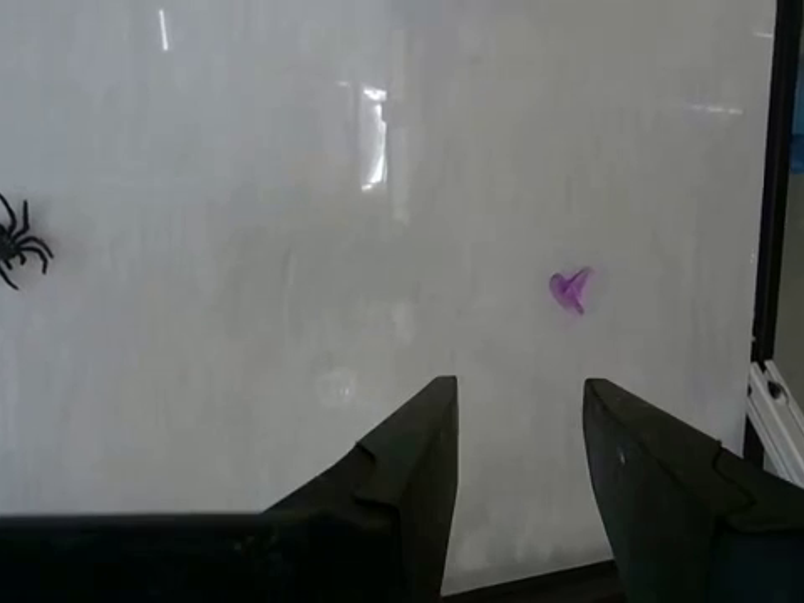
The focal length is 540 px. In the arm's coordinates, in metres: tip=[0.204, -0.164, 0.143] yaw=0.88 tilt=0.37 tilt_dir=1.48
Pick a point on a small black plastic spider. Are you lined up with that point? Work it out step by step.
Small black plastic spider: at (5, 243)
Where the gripper would land: (398, 306)
Gap right in the image ~ -0.147 m
Gap up in the image ~ 0.030 m
Image right, in the arm's axes = (cos(yaw), sin(yaw)) = (cos(0.88), sin(0.88)) = (0.637, 0.771)
Image up, in the arm's axes = (-sin(yaw), cos(yaw)) = (-0.771, 0.637)
Move = gap right * image right + gap up * image up = -0.147 * (0.637, 0.771) + 0.030 * (-0.771, 0.637) = (-0.117, -0.094) m
New position = tip + move = (0.204, -0.164) + (-0.117, -0.094) = (0.087, -0.258) m
Distance to move = sqrt((-0.117)**2 + (-0.094)**2) = 0.150 m
Lined up (within 0.02 m)? 0.150 >= 0.02, so no
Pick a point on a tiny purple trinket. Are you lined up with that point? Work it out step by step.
Tiny purple trinket: at (566, 287)
Where the gripper would land: (398, 306)
Gap right in the image ~ 0.084 m
Gap up in the image ~ 0.006 m
Image right, in the arm's axes = (cos(yaw), sin(yaw)) = (cos(0.88), sin(0.88)) = (0.637, 0.771)
Image up, in the arm's axes = (-sin(yaw), cos(yaw)) = (-0.771, 0.637)
Move = gap right * image right + gap up * image up = 0.084 * (0.637, 0.771) + 0.006 * (-0.771, 0.637) = (0.049, 0.069) m
New position = tip + move = (0.204, -0.164) + (0.049, 0.069) = (0.253, -0.095) m
Distance to move = sqrt(0.049**2 + 0.069**2) = 0.085 m
Lined up (within 0.02 m)? 0.085 >= 0.02, so no
